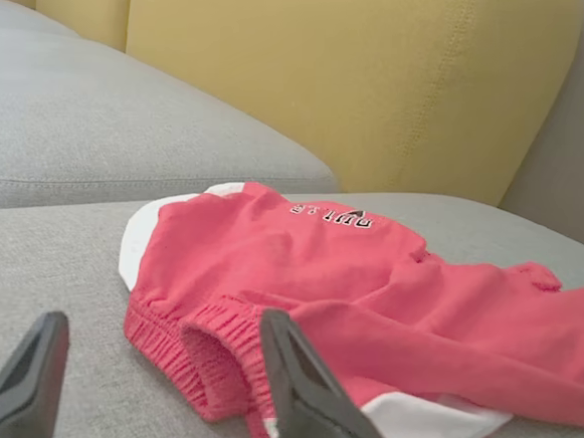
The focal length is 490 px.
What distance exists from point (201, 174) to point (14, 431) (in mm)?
568

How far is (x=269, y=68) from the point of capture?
986 mm

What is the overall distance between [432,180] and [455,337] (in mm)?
581

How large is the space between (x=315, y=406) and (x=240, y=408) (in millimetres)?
121

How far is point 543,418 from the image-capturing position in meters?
0.252

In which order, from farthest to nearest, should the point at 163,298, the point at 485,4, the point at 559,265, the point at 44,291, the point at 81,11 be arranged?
the point at 81,11
the point at 485,4
the point at 559,265
the point at 44,291
the point at 163,298

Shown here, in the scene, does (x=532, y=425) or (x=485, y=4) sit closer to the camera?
(x=532, y=425)

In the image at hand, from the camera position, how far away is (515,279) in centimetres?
35.7

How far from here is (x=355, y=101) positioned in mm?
835

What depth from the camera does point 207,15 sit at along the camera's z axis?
1.160 m

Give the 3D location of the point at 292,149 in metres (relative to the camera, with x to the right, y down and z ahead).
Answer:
(-0.003, -0.105, 0.795)

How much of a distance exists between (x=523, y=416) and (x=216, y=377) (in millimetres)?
151

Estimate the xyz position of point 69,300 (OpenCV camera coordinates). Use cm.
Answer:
(-11.0, 4.0, 22.9)

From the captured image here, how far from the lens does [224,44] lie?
3.627 ft

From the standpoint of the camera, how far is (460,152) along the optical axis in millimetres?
835

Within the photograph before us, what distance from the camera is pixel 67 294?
234 millimetres

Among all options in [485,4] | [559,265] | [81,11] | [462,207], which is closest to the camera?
[559,265]

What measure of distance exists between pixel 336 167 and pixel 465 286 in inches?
22.12

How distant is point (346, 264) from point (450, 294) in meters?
0.059

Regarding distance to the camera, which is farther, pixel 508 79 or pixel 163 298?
pixel 508 79

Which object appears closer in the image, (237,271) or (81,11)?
(237,271)

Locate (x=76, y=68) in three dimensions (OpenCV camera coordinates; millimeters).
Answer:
(-383, -277, 865)

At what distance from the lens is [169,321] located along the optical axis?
7.85 inches
